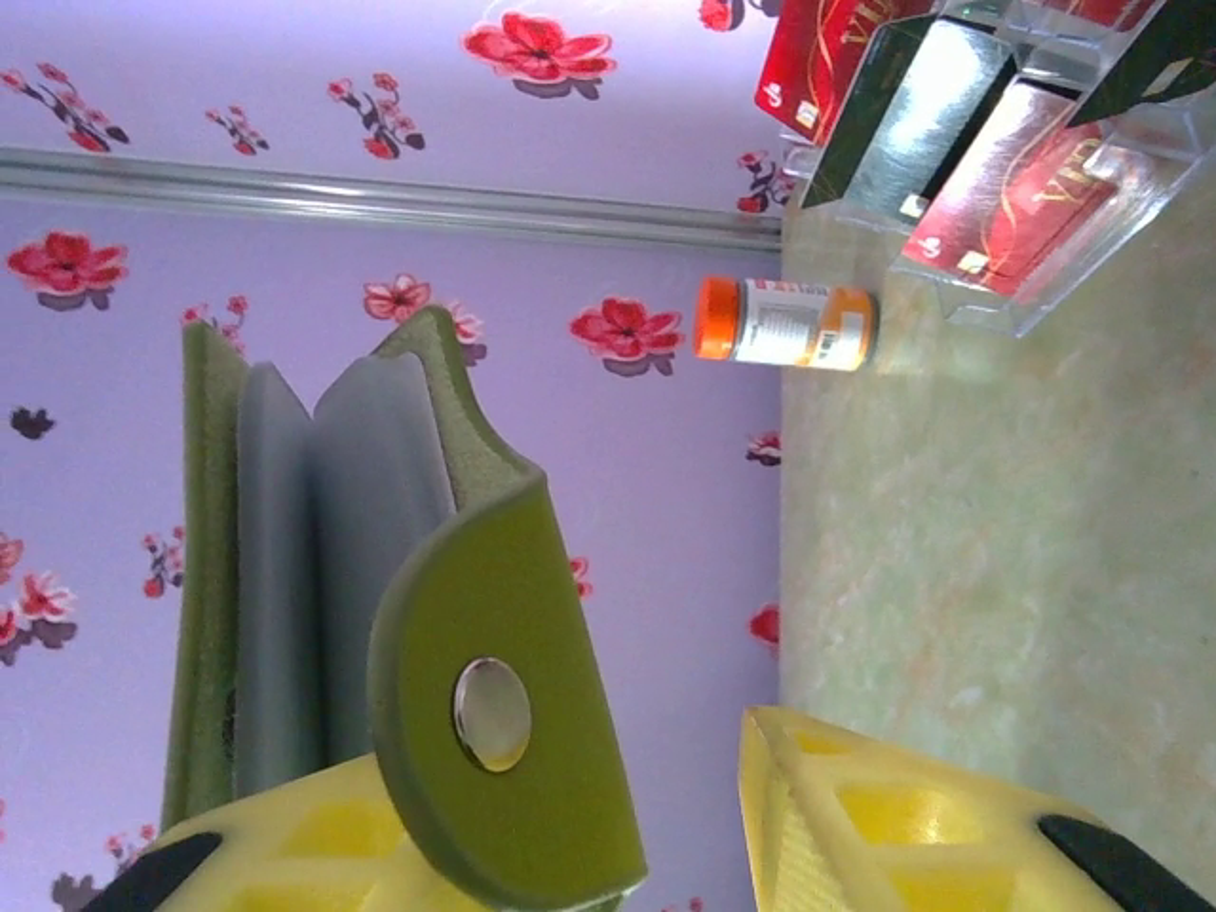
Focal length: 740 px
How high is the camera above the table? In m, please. Approx. 0.181 m.
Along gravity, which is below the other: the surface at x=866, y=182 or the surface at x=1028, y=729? The surface at x=1028, y=729.
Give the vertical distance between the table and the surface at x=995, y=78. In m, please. Approx. 0.051 m.
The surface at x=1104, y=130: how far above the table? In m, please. Approx. 0.026 m.
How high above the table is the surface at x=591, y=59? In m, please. Approx. 0.193 m.
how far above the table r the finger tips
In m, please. Approx. 0.172 m.
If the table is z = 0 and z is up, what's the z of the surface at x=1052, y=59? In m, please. Approx. 0.044 m.
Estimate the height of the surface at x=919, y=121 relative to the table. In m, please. Approx. 0.067 m.
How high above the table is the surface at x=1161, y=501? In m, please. Approx. 0.000 m.
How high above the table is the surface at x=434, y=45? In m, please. Approx. 0.319 m.
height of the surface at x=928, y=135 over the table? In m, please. Approx. 0.061 m.
